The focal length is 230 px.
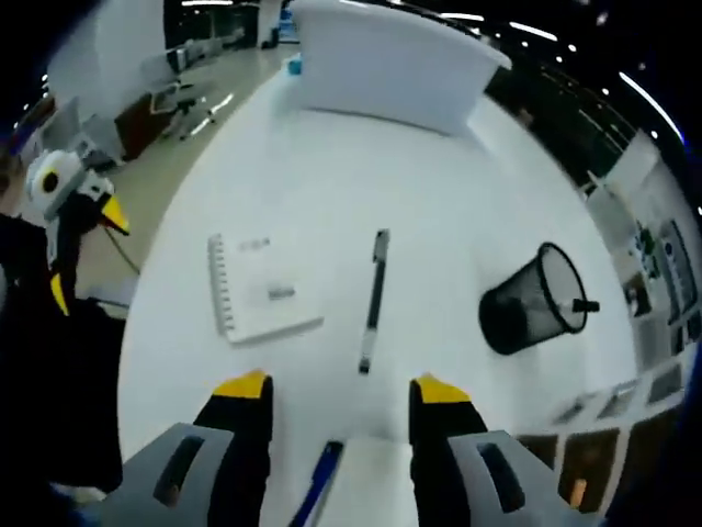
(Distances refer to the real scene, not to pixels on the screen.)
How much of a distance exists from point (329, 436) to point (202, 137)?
7.950 ft

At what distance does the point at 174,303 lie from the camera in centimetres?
17.8

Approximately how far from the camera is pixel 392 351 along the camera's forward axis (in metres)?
0.188

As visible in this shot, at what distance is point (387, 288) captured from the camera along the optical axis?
21.7 cm

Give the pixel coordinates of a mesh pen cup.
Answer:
[534,300]

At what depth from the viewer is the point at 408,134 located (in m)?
0.382

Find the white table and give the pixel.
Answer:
(328, 177)

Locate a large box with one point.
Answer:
(384, 60)

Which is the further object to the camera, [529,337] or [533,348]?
[533,348]

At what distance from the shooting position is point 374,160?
315 millimetres

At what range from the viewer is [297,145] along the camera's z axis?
312 mm

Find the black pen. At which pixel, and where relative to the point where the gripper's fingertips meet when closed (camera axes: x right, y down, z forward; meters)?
(373, 299), offset (0.015, -0.031, 0.081)

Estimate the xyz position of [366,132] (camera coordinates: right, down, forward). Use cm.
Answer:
(4.0, -24.7, 35.9)

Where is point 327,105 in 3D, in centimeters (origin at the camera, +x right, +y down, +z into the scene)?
(-3.3, -32.2, 36.9)

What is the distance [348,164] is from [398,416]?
0.306 m

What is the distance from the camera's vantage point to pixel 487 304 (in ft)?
0.686

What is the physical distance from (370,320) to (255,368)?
0.106m

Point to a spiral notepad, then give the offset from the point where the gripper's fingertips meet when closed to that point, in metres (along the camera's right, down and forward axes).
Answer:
[259,289], offset (-0.082, -0.041, 0.057)

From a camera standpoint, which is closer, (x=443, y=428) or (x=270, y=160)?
(x=443, y=428)

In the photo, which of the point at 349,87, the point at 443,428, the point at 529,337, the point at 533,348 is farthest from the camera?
the point at 349,87

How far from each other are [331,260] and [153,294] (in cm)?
19.0

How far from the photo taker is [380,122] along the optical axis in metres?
0.390
